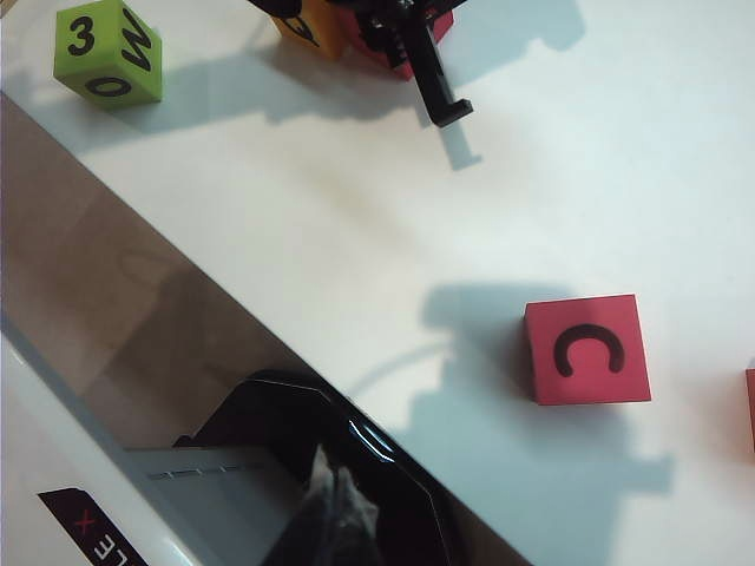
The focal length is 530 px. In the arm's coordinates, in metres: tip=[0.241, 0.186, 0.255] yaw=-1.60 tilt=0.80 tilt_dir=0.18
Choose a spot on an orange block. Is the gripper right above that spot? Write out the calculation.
Orange block: pixel (315, 28)
Where the gripper would land: (453, 435)
Gap right in the picture ≈ -0.080 m
Gap up in the picture ≈ 0.249 m
Picture right, in the arm's axes = (cos(yaw), sin(yaw)) = (cos(-1.60), sin(-1.60)) = (-0.029, -1.000)
Picture up, in the arm's axes = (-sin(yaw), cos(yaw)) = (1.000, -0.029)
Move = gap right × picture right + gap up × picture up = -0.080 × (-0.029, -1.000) + 0.249 × (1.000, -0.029) = (0.251, 0.073) m
Target = tip + move = (0.241, 0.186) + (0.251, 0.073) = (0.492, 0.259) m
Distance to move = √(0.251² + 0.073²) = 0.261 m
Lined up (within 0.02 m)? 0.261 ≥ 0.02, so no
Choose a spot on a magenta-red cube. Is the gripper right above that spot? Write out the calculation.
Magenta-red cube: pixel (585, 341)
Where the gripper would land: (453, 435)
Gap right in the picture ≈ 0.070 m
Gap up in the picture ≈ 0.048 m
Picture right, in the arm's axes = (cos(yaw), sin(yaw)) = (cos(-1.60), sin(-1.60)) = (-0.029, -1.000)
Picture up, in the arm's axes = (-sin(yaw), cos(yaw)) = (1.000, -0.029)
Move = gap right × picture right + gap up × picture up = 0.070 × (-0.029, -1.000) + 0.048 × (1.000, -0.029) = (0.046, -0.071) m
Target = tip + move = (0.241, 0.186) + (0.046, -0.071) = (0.287, 0.115) m
Distance to move = √(0.046² + (-0.071)²) = 0.085 m
Lined up (within 0.02 m)? 0.085 ≥ 0.02, so no
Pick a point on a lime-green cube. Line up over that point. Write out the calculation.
Lime-green cube: pixel (109, 52)
Where the gripper would land: (453, 435)
Gap right in the picture ≈ -0.220 m
Gap up in the picture ≈ 0.241 m
Picture right, in the arm's axes = (cos(yaw), sin(yaw)) = (cos(-1.60), sin(-1.60)) = (-0.029, -1.000)
Picture up, in the arm's axes = (-sin(yaw), cos(yaw)) = (1.000, -0.029)
Move = gap right × picture right + gap up × picture up = -0.220 × (-0.029, -1.000) + 0.241 × (1.000, -0.029) = (0.247, 0.213) m
Target = tip + move = (0.241, 0.186) + (0.247, 0.213) = (0.488, 0.399) m
Distance to move = √(0.247² + 0.213²) = 0.326 m
Lined up before moving (within 0.02 m)? 0.326 ≥ 0.02, so no
